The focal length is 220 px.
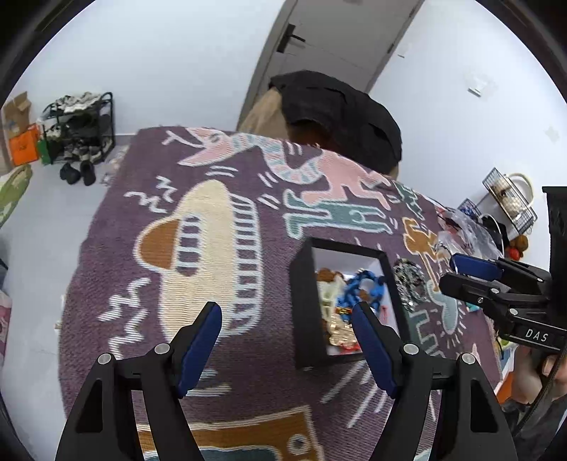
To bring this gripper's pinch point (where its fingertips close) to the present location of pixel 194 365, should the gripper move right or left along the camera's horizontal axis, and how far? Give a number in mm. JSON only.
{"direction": "left", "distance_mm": 36}

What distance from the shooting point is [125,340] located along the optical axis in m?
0.138

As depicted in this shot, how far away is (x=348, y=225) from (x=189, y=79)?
58.30 inches

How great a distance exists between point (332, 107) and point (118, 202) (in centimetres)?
56.1

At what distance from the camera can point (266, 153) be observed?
14.49 inches

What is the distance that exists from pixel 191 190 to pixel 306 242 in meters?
0.170

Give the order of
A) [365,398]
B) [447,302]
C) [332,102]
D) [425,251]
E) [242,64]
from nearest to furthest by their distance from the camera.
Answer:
[365,398]
[447,302]
[425,251]
[332,102]
[242,64]

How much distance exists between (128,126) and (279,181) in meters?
1.640

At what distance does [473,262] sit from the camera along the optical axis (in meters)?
0.153

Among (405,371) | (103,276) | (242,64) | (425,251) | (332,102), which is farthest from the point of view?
(242,64)

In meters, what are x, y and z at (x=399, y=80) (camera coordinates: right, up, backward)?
(0.788, 1.146, -1.025)

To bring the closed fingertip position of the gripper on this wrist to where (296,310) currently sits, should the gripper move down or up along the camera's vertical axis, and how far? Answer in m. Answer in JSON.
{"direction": "down", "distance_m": 0.027}

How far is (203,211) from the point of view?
9.89 inches

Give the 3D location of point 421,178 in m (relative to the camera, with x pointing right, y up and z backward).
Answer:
(0.754, 0.376, -1.004)

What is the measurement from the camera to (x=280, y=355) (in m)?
0.186

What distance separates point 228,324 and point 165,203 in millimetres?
164

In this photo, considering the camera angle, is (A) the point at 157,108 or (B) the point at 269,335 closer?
(B) the point at 269,335

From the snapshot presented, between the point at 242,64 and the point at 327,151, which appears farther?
the point at 242,64

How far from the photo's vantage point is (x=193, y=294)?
0.625 ft

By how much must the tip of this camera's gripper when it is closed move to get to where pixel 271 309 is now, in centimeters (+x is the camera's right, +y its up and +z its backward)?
(-1.4, -2.8, -8.2)

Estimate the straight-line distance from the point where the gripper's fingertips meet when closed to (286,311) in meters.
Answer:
0.092

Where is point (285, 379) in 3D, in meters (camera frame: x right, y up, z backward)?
(0.000, -0.121, -0.173)

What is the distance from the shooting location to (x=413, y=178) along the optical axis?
1.054 metres

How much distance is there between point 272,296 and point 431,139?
1248mm

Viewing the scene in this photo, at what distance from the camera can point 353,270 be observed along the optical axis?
0.253 metres

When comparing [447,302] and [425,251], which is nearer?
[447,302]

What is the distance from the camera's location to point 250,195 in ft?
0.981
